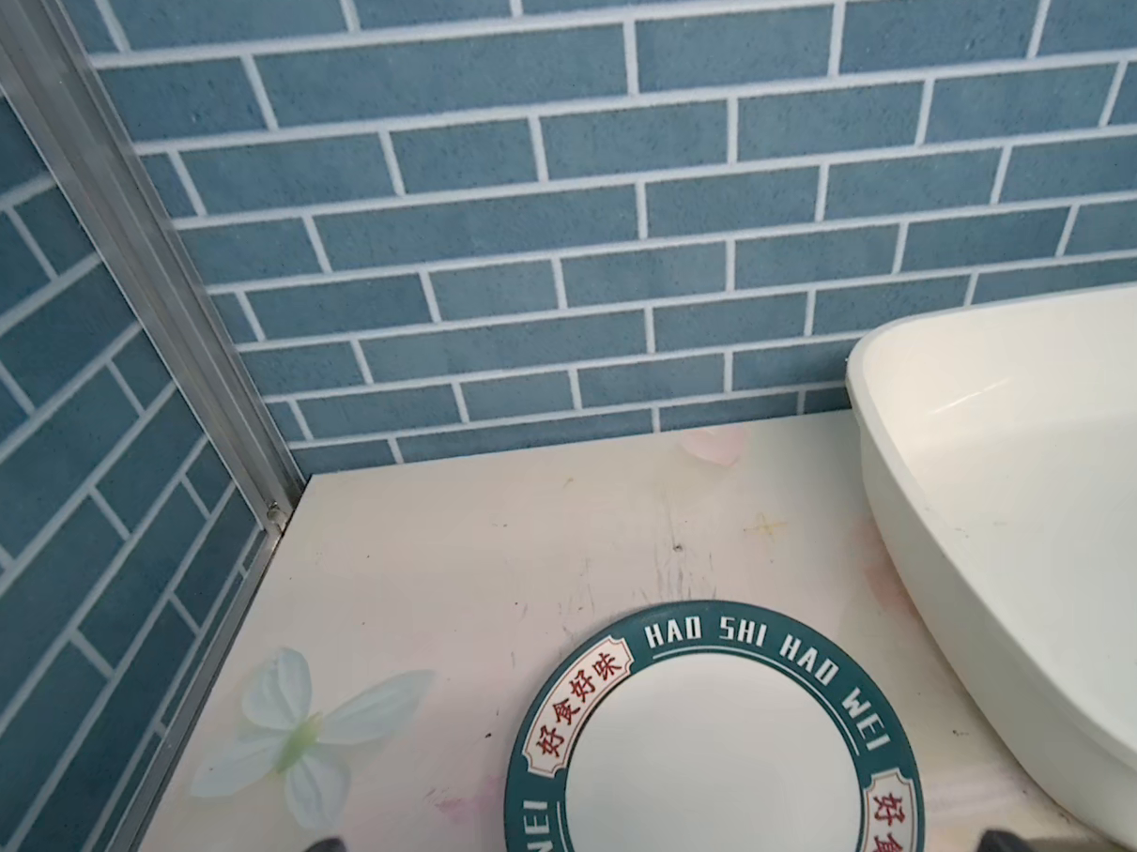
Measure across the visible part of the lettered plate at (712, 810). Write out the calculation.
Physical size ~ 18.1 cm
Edge pixels: (505, 804), (922, 804)
Size in pixels = 922 - 505 = 417 px
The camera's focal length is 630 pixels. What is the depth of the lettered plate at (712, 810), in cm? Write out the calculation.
Depth = focal length * physical size / size in pixels = 630 * 18.1 / 417 = 27.3 cm
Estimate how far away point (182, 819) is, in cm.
30.6
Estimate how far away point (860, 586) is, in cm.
37.7
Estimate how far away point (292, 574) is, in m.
0.423
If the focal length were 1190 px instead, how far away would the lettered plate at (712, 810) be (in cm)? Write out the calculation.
Depth = focal length * physical size / size in pixels = 1190 * 18.1 / 417 = 51.7 cm
